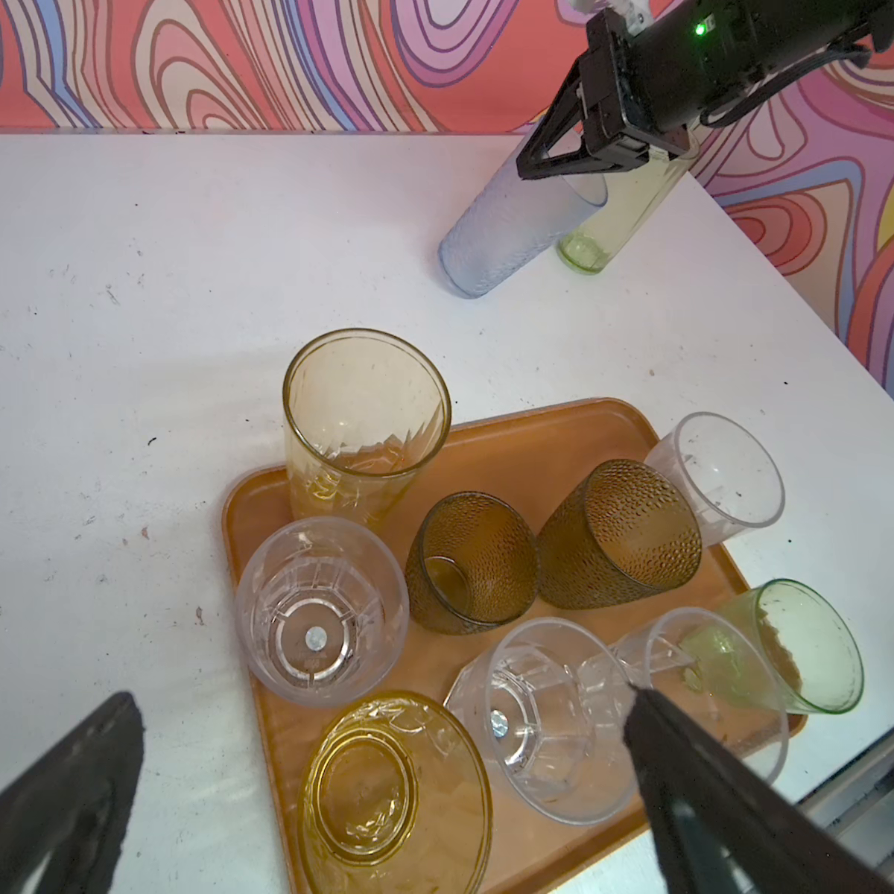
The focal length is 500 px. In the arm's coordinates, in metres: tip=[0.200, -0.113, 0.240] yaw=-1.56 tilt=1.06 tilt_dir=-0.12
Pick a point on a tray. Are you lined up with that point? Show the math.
Tray: at (521, 457)
Going straight down, the gripper lands at: (286, 768)
Error right in the picture ≈ 0.176 m
Error up in the picture ≈ 0.208 m
Picture right, in the arm's axes = (cos(yaw), sin(yaw)) = (cos(-1.56), sin(-1.56)) = (0.011, -1.000)
Picture up, in the arm's axes = (-sin(yaw), cos(yaw)) = (1.000, 0.011)
Move = error right × picture right + error up × picture up = 0.176 × (0.011, -1.000) + 0.208 × (1.000, 0.011) = (0.210, -0.174) m
Target = tip + move = (0.200, -0.113) + (0.210, -0.174) = (0.410, -0.287) m
Length of the move = √(0.210² + (-0.174)²) = 0.273 m
Lined up (within 0.02 m)? 0.273 ≥ 0.02, so no
